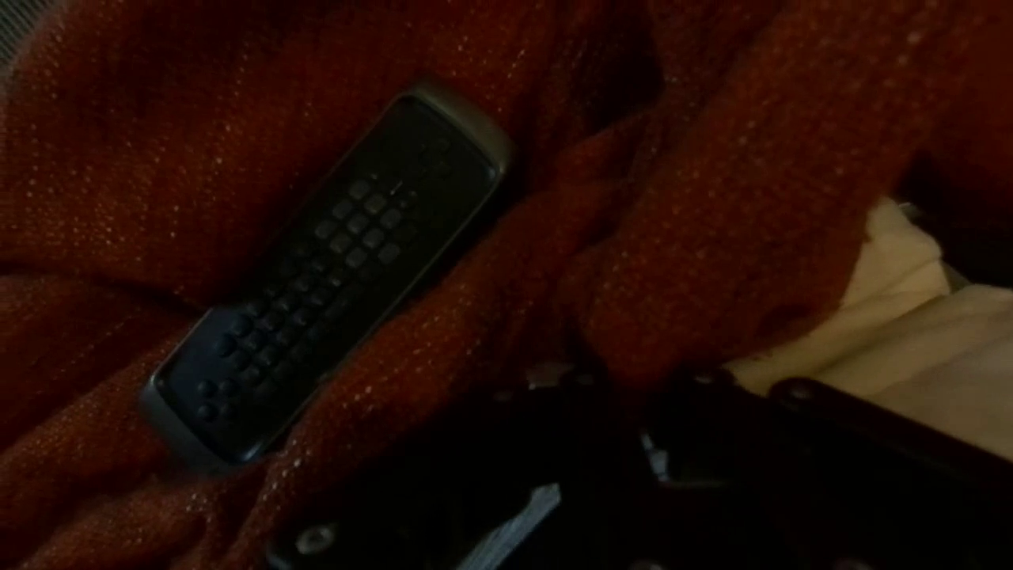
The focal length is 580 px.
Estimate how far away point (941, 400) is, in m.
0.143
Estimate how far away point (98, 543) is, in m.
0.190
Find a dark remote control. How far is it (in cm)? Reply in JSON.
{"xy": [409, 187], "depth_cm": 19.0}
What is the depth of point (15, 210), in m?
0.180
